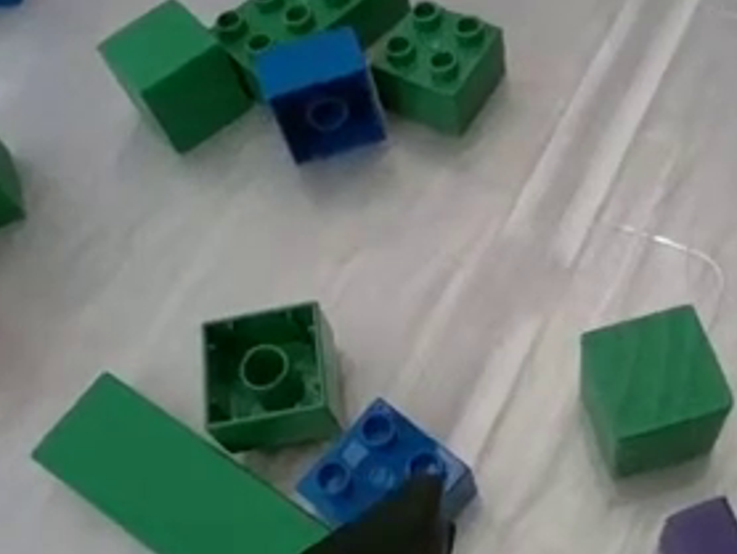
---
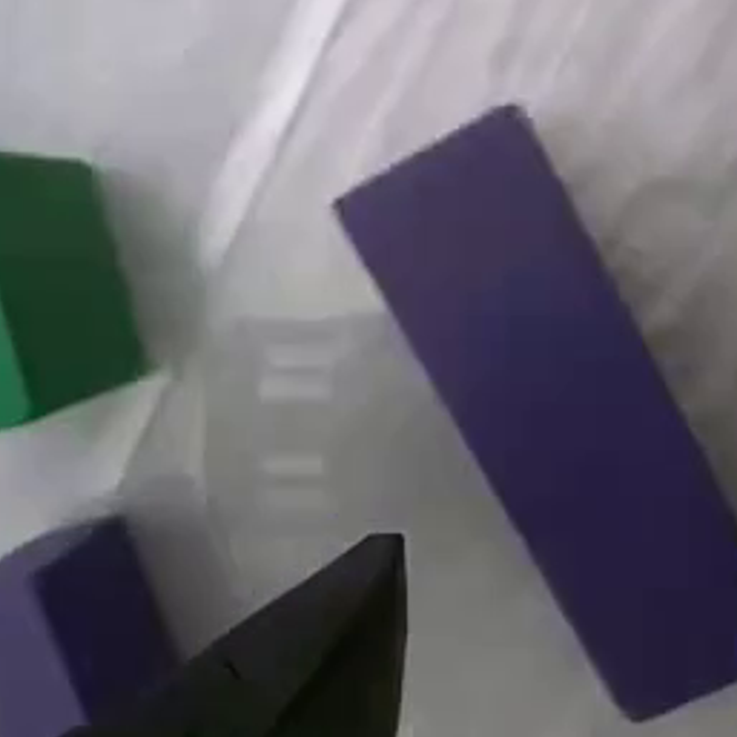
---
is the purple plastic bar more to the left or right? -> left
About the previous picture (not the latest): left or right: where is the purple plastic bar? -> right
